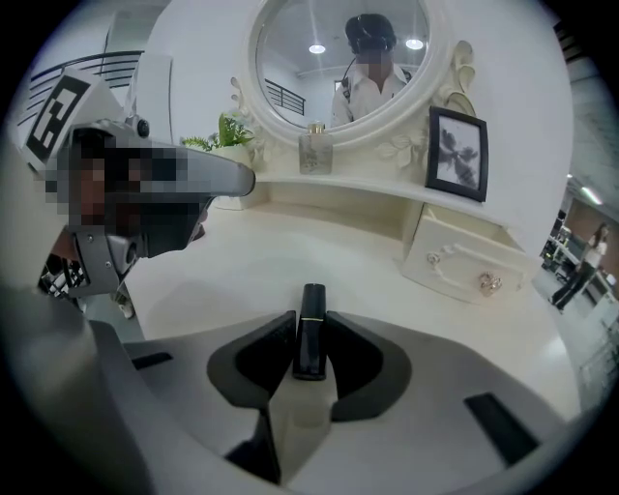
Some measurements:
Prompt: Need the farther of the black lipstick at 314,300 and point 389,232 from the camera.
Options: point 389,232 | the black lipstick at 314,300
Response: point 389,232

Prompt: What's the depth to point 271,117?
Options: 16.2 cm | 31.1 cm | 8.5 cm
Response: 31.1 cm

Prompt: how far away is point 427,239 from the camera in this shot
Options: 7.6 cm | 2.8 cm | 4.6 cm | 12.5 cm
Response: 12.5 cm

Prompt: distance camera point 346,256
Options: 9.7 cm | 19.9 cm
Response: 19.9 cm

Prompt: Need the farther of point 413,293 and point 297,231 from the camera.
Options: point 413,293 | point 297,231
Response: point 297,231

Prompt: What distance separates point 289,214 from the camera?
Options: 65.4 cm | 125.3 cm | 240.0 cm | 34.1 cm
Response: 34.1 cm

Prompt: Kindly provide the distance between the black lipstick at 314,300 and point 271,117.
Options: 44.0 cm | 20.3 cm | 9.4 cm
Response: 44.0 cm

